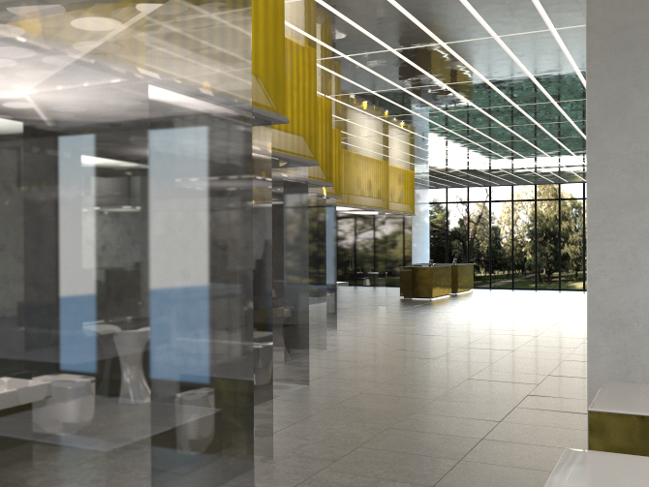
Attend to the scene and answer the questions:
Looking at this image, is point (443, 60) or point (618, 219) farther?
point (443, 60)

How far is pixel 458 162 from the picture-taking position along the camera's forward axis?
117 ft

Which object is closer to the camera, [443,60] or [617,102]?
[617,102]

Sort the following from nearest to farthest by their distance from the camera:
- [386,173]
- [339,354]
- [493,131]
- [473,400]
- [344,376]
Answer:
[473,400] < [344,376] < [339,354] < [493,131] < [386,173]

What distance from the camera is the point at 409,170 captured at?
38.5 m

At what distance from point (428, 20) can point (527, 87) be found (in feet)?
21.4

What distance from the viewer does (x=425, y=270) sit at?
39657 millimetres

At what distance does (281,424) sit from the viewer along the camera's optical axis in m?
11.3

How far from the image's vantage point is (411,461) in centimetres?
962

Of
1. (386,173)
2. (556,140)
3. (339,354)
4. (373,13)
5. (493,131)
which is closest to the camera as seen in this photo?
(373,13)

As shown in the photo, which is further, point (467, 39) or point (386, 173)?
point (386, 173)

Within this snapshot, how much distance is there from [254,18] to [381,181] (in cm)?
2498

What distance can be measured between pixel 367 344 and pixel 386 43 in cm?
886

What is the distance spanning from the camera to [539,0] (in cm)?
1238

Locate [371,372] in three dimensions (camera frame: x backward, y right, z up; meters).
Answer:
(-16.35, 0.86, -2.49)

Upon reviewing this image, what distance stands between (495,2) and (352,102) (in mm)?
8049

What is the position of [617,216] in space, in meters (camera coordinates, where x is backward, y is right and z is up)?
(-9.78, 3.16, 0.29)

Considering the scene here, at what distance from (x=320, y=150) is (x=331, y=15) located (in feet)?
21.9

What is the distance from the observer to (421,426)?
11.5 meters

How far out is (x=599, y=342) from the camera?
9.84 m

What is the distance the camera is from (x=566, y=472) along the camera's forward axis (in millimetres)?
4926

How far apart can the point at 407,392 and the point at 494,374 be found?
2943 mm

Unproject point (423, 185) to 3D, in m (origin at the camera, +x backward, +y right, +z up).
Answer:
(-48.30, 5.45, 3.27)
